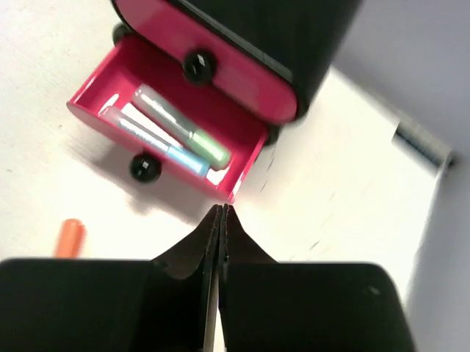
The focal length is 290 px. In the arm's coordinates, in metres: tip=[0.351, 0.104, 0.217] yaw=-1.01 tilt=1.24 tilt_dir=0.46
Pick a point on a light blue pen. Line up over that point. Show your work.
Light blue pen: pixel (178, 154)
Spot straight below the gripper: (183, 250)
Gap right in the image ~ -0.018 m
Gap up in the image ~ 0.084 m
Image right, in the arm's axes = (cos(yaw), sin(yaw)) = (cos(-1.01), sin(-1.01)) = (0.532, -0.847)
Image up, in the arm's axes = (-sin(yaw), cos(yaw)) = (0.847, 0.532)
Move = gap right * image right + gap up * image up = -0.018 * (0.532, -0.847) + 0.084 * (0.847, 0.532) = (0.062, 0.060) m
Target = tip + move = (0.351, 0.104) + (0.062, 0.060) = (0.413, 0.164) m
Distance to move = sqrt(0.062**2 + 0.060**2) = 0.086 m
Lined up before moving (within 0.02 m)? 0.086 >= 0.02, so no
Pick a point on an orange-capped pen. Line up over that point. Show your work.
Orange-capped pen: pixel (72, 231)
Spot straight below the gripper: (183, 250)
Gap right in the image ~ -0.116 m
Gap up in the image ~ 0.013 m
Image right, in the arm's axes = (cos(yaw), sin(yaw)) = (cos(-1.01), sin(-1.01)) = (0.532, -0.847)
Image up, in the arm's axes = (-sin(yaw), cos(yaw)) = (0.847, 0.532)
Move = gap right * image right + gap up * image up = -0.116 * (0.532, -0.847) + 0.013 * (0.847, 0.532) = (-0.051, 0.105) m
Target = tip + move = (0.351, 0.104) + (-0.051, 0.105) = (0.300, 0.209) m
Distance to move = sqrt((-0.051)**2 + 0.105**2) = 0.117 m
Lined up before moving (within 0.02 m)? 0.117 >= 0.02, so no
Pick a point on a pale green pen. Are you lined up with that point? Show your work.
Pale green pen: pixel (154, 105)
Spot straight below the gripper: (183, 250)
Gap right in the image ~ -0.046 m
Gap up in the image ~ 0.133 m
Image right, in the arm's axes = (cos(yaw), sin(yaw)) = (cos(-1.01), sin(-1.01)) = (0.532, -0.847)
Image up, in the arm's axes = (-sin(yaw), cos(yaw)) = (0.847, 0.532)
Move = gap right * image right + gap up * image up = -0.046 * (0.532, -0.847) + 0.133 * (0.847, 0.532) = (0.088, 0.110) m
Target = tip + move = (0.351, 0.104) + (0.088, 0.110) = (0.439, 0.214) m
Distance to move = sqrt(0.088**2 + 0.110**2) = 0.141 m
Lined up (within 0.02 m)? 0.141 >= 0.02, so no
